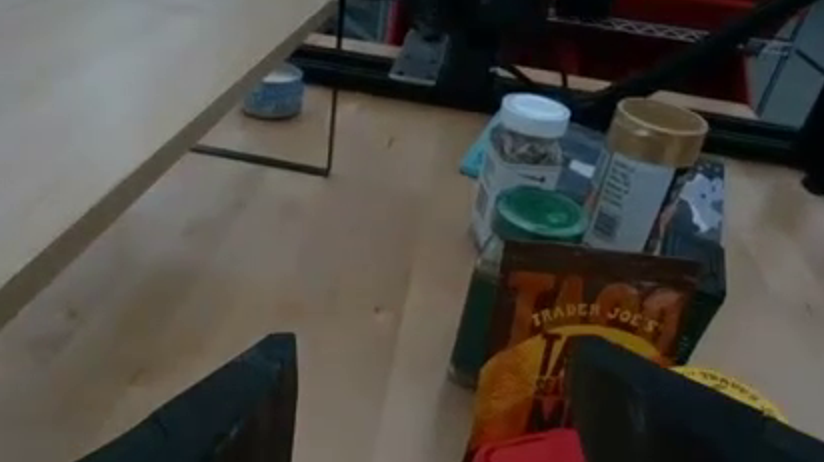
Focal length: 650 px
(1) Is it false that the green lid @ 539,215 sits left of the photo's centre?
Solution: yes
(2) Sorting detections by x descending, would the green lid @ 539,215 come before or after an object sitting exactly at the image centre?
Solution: before
